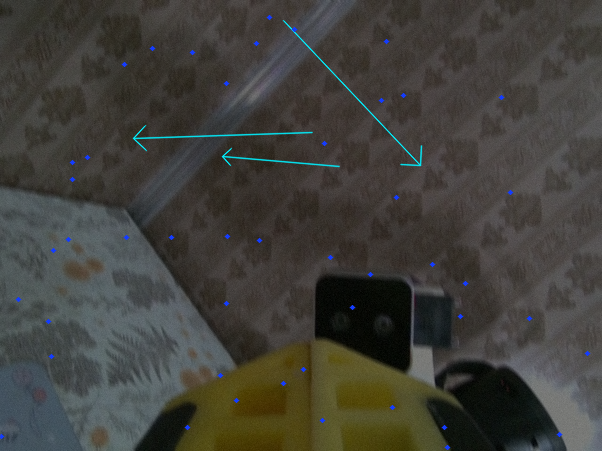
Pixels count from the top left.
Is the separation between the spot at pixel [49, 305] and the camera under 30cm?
no

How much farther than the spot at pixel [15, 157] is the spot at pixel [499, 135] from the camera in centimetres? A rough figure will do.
10cm

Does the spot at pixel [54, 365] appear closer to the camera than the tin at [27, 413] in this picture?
no

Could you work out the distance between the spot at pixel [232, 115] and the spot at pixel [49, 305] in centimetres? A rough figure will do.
50cm

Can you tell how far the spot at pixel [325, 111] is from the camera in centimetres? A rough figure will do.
74cm

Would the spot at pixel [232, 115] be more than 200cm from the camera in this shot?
no

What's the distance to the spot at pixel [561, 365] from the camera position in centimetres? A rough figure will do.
59cm

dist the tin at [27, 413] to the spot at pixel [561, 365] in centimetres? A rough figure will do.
71cm

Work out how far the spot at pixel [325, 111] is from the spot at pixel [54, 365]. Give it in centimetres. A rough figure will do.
61cm

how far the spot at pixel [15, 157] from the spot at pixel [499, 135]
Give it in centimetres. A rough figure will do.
79cm

